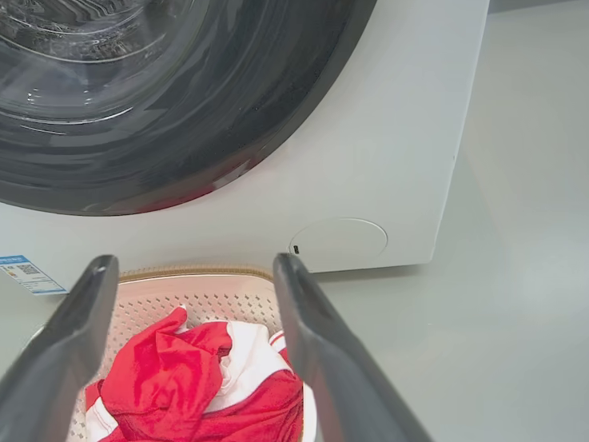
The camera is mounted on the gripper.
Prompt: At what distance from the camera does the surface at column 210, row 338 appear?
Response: 42.7 centimeters

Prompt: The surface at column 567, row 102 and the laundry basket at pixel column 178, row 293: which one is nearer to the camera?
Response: the laundry basket at pixel column 178, row 293

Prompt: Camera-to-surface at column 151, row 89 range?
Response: 32.7 centimeters

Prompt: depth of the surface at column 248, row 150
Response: 35.0 centimeters

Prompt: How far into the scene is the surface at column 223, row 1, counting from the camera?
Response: 28.9 centimeters

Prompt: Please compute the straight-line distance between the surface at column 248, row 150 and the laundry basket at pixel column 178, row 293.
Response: 19.1 centimeters

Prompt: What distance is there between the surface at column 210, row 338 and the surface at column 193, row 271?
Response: 8.0 centimeters

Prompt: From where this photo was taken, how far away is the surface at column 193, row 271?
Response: 41.8 centimeters

